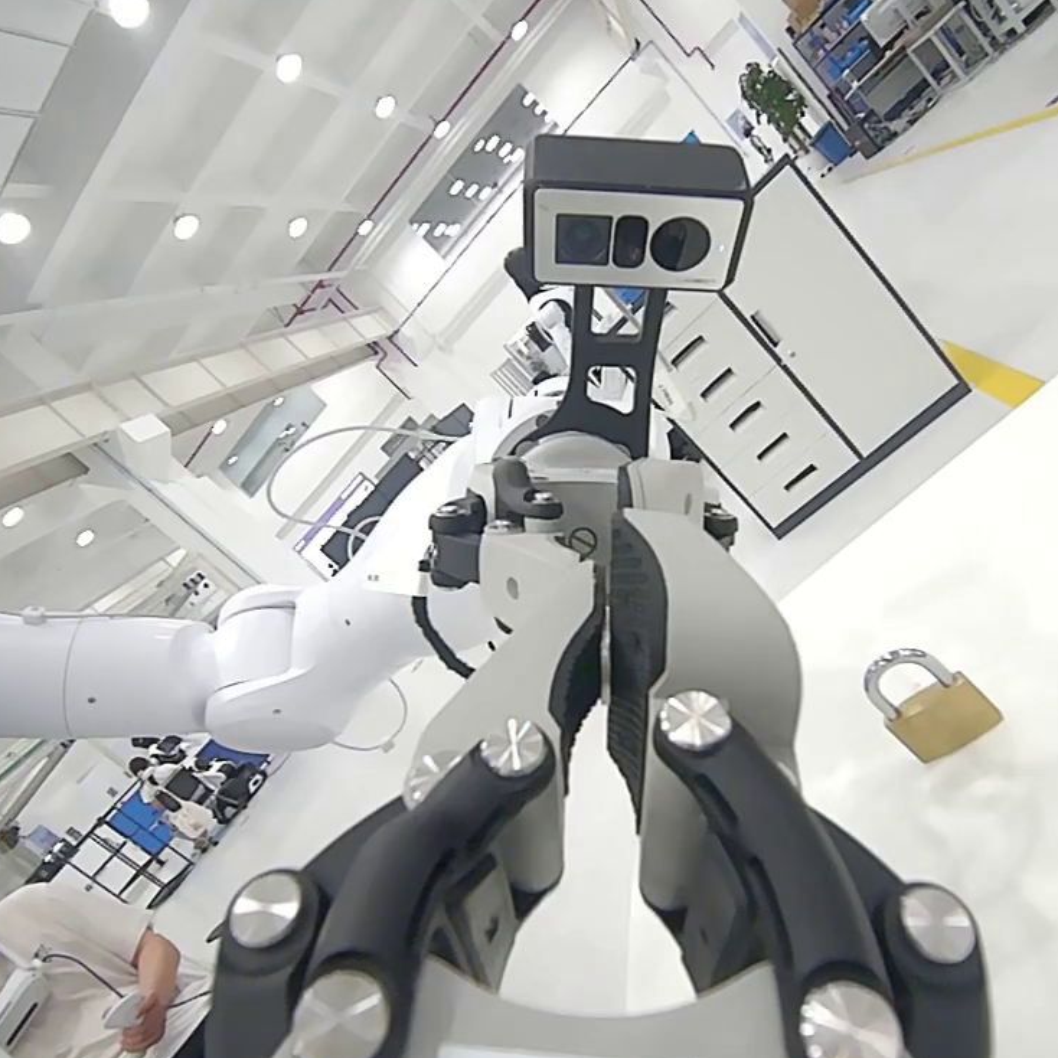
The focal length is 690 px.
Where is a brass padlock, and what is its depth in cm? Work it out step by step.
Pixel: (947, 712)
Edges: (894, 734), (955, 673)
Size in pixels = √((955 − 894)² + (734 − 673)²) = 86 px
Actual size ≈ 4.2 cm
Distance = focal length × actual size / size in pixels = 690 × 4.2 / 86 = 33.7 cm
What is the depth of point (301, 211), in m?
5.803
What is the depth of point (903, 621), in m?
0.435
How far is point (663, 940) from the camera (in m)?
0.406
